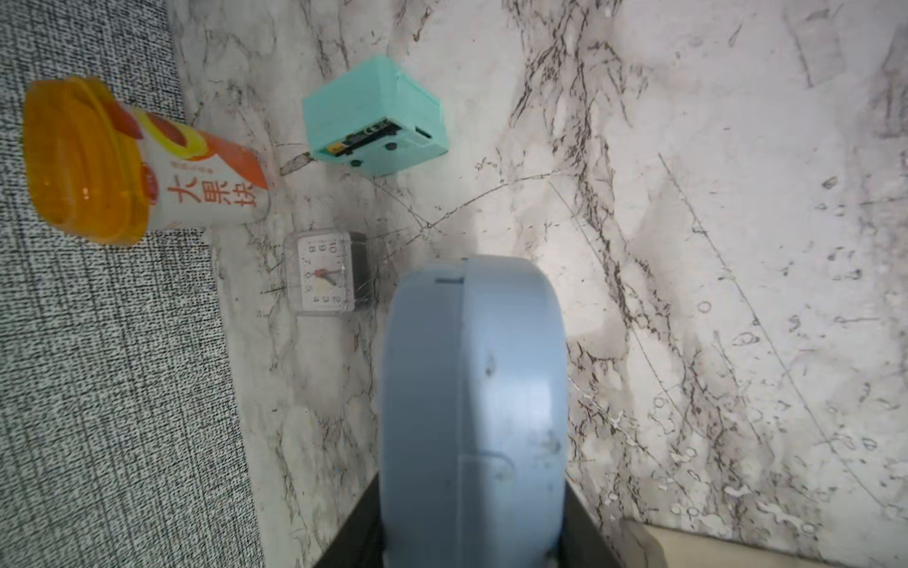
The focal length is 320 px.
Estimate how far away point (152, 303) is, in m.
0.317
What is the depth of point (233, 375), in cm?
31.3
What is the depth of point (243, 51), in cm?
24.3
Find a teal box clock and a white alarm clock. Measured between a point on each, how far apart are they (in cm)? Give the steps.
Teal box clock: at (373, 117), depth ≈ 14.8 cm
White alarm clock: at (326, 273), depth ≈ 22.8 cm
Offset in the image plane ≈ 8.6 cm
Depth offset = 22.8 - 14.8 = 8.0 cm
Distance = √(offset in the image plane² + depth offset²) = √(8.6² + 8.0²) = 11.7 cm
